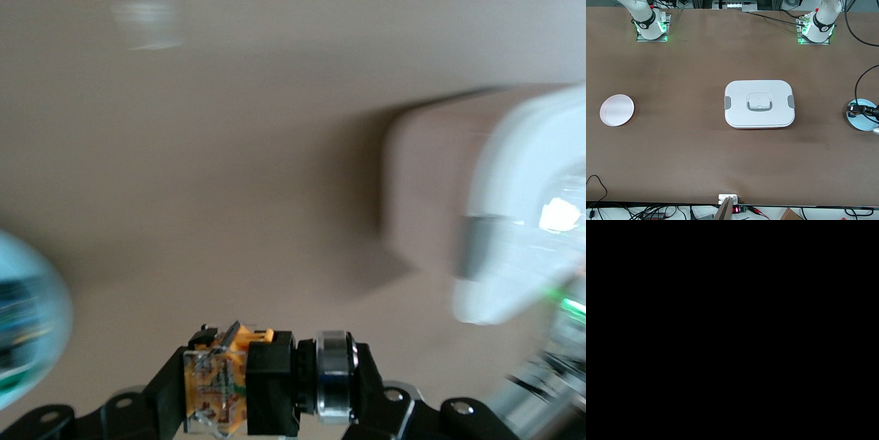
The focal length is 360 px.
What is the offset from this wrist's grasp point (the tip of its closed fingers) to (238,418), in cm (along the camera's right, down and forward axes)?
(-1.1, 0.9, -3.5)

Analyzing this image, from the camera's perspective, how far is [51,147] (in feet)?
0.83

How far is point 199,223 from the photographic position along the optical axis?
0.34 meters

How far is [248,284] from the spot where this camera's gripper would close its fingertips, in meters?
0.23

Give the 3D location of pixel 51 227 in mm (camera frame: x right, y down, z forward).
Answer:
(-189, 3, 272)

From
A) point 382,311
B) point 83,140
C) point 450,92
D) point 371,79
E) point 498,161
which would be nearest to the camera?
point 83,140

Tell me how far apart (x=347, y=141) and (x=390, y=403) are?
316 mm

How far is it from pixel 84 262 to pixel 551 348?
133.2cm

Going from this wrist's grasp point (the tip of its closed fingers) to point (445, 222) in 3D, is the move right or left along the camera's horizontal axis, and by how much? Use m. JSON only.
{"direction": "right", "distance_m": 0.150}

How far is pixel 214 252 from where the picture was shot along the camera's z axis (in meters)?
0.35

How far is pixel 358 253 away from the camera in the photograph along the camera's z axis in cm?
46.3

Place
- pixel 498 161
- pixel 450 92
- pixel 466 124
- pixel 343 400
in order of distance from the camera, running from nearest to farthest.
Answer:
pixel 343 400 < pixel 498 161 < pixel 466 124 < pixel 450 92

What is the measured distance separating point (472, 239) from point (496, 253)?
0.05 m

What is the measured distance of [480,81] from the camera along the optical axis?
0.46 metres

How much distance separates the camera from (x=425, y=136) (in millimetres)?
350

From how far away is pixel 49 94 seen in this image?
24.1 centimetres

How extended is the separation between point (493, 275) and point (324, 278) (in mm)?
189

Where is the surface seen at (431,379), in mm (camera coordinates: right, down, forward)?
(279, 318, 724)

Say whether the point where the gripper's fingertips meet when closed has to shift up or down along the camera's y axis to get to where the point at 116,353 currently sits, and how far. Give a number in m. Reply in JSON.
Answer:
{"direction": "down", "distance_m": 0.062}

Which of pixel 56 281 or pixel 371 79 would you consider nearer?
pixel 56 281

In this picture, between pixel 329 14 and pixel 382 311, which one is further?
pixel 382 311

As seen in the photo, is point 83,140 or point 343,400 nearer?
point 343,400

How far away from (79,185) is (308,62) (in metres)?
0.22

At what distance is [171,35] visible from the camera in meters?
0.27

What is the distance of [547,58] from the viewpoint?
51.6 cm

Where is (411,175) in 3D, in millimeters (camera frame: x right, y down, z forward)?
(121, -51, 371)

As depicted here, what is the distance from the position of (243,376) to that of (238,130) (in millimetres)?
239
